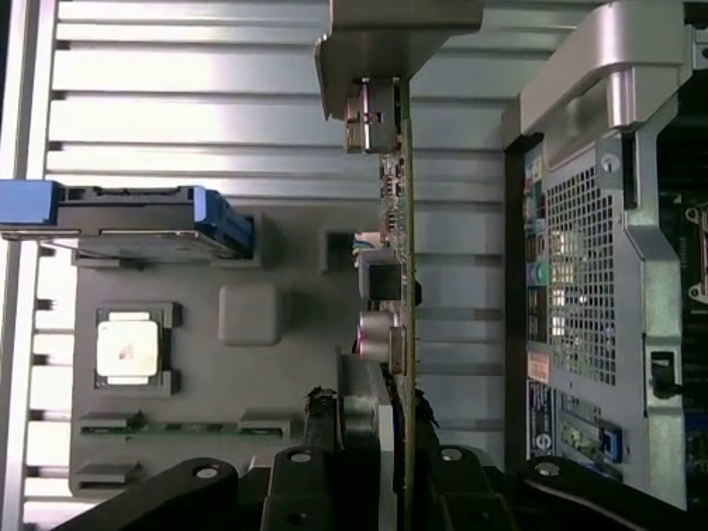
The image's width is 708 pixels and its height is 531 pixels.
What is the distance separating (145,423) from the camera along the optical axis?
0.385 m

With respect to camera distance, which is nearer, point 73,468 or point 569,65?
point 569,65

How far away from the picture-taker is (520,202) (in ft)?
1.286

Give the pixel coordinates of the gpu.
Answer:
(406,255)

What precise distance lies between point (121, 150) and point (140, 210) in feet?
0.625

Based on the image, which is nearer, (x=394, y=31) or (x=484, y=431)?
(x=394, y=31)

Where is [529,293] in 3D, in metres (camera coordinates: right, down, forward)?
(0.120, 0.019, 0.382)

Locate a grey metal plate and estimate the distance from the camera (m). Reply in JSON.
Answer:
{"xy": [386, 3], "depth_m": 0.109}

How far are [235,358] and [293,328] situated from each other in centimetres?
4.6

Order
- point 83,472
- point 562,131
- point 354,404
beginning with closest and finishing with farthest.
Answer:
point 354,404 < point 562,131 < point 83,472

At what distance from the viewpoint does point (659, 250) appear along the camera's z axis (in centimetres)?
24.6

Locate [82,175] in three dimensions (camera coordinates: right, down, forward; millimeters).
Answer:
(-206, -68, 412)

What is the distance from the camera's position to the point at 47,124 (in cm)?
41.2

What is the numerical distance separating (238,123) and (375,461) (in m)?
0.340

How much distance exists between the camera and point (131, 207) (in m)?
0.251

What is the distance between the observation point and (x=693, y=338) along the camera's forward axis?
39.0 cm

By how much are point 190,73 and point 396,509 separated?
380 mm

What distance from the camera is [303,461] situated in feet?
0.358

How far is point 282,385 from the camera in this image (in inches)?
15.61
